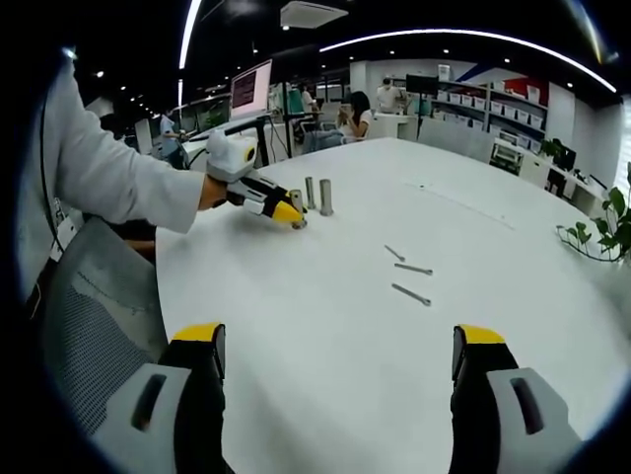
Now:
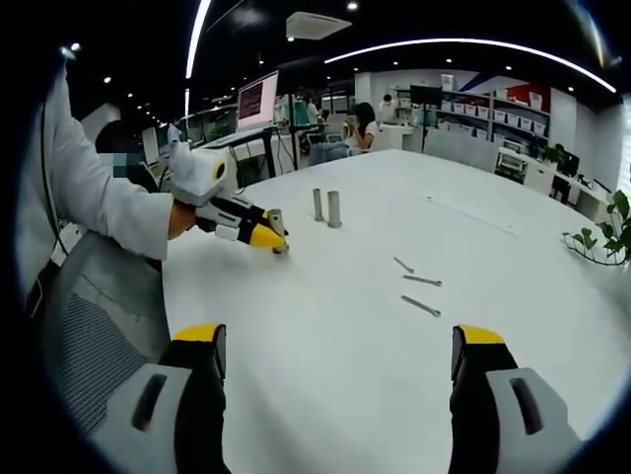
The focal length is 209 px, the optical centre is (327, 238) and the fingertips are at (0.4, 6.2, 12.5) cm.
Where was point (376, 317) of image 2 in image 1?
[367, 306]
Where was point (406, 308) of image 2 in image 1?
[397, 297]
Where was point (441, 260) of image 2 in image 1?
[434, 250]
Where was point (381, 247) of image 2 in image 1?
[373, 235]
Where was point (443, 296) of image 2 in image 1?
[435, 286]
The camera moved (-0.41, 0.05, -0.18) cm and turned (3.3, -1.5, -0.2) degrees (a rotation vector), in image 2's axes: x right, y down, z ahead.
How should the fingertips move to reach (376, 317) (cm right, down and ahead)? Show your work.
Same point in image 1: (367, 306)
Lens distortion: small
Corrected for the turn = (367, 306) rotated by (-3.3, 1.5, 0.2) degrees = (373, 320)
Shift in x = 373 - 376 = -3 px, too small to triangulate
Depth ≈ 21.3 cm
Right of the camera ≈ 5.3 cm
Down from the camera ≈ 8.6 cm
From the fingertips = (right, down, depth) - fingertips = (5.3, 8.6, 21.3) - (0.4, 6.2, 12.5) = (4.9, 2.4, 8.8) cm
Would the fingertips close on that exact spot? no
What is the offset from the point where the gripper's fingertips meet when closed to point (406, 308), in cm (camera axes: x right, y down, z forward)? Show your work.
Same point in image 1: (397, 297)
Lens distortion: small
Corrected for the turn = (397, 297) rotated by (-3.3, 1.5, 0.2) degrees = (404, 311)
Shift in y = 311 - 308 = 3 px, too small to triangulate
Depth ≈ 21.9 cm
Right of the camera ≈ 9.0 cm
Down from the camera ≈ 8.0 cm
From the fingertips = (right, down, depth) - fingertips = (9.0, 8.0, 21.9) - (0.4, 6.2, 12.5) = (8.6, 1.8, 9.4) cm
Would the fingertips close on that exact spot? no
